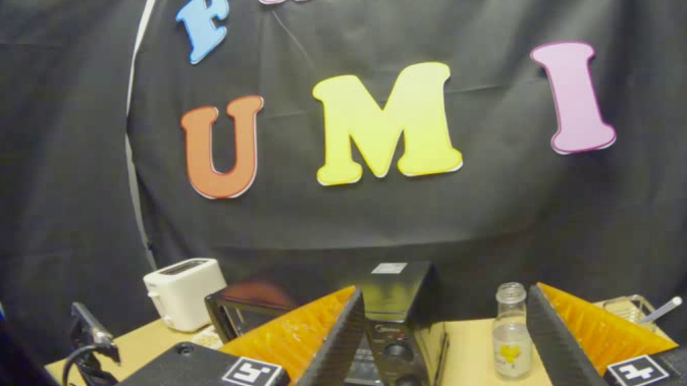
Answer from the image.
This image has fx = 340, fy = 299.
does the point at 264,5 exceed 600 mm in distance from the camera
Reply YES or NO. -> YES
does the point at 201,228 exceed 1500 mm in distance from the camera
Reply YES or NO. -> NO
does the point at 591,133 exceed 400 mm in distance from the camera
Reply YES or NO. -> YES
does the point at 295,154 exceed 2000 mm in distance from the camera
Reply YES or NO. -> NO
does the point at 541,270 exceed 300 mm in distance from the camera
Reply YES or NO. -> YES
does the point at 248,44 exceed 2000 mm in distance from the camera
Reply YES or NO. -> NO
